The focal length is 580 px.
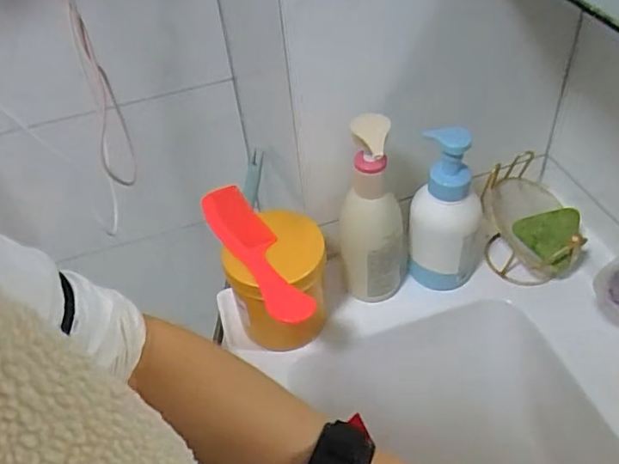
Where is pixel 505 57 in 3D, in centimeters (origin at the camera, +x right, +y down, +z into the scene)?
(24.3, -21.6, 71.1)

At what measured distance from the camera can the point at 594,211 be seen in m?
0.77

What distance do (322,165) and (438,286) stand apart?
0.21 meters

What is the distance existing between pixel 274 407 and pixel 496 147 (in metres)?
0.59

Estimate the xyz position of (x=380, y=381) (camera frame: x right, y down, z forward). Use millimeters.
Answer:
(91, 193, 739)

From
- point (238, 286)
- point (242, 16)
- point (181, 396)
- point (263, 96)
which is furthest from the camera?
point (263, 96)

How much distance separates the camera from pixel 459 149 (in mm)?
603

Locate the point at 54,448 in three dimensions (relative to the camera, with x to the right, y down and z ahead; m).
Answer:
(-0.095, 0.081, 0.215)

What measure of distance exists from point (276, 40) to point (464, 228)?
380 mm

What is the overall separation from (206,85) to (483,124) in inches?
18.39

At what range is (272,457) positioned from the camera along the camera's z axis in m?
0.36

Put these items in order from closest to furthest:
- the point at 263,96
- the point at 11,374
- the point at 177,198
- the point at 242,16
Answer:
the point at 11,374, the point at 242,16, the point at 263,96, the point at 177,198

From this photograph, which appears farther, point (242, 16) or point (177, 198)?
point (177, 198)

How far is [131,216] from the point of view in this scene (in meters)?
1.14

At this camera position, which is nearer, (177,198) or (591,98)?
(591,98)

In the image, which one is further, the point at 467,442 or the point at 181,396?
the point at 467,442

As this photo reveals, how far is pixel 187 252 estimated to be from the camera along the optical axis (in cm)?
119.2

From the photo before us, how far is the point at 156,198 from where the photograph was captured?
1.13 metres

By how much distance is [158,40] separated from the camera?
2.944 ft

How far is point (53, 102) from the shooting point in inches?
31.54

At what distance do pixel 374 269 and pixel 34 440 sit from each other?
1.631 ft

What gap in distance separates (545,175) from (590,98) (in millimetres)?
130

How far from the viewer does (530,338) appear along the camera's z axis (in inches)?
27.46
